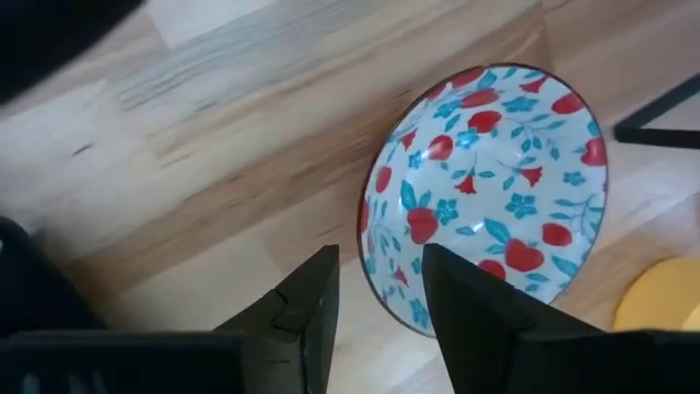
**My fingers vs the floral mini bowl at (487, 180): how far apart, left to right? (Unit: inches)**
The sideways correction needed to align the end effector with the floral mini bowl at (487, 180) is 2.4 in to the right.

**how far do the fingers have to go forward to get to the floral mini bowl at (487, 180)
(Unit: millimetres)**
The axial distance from the jaws to the floral mini bowl at (487, 180) is 85 mm.

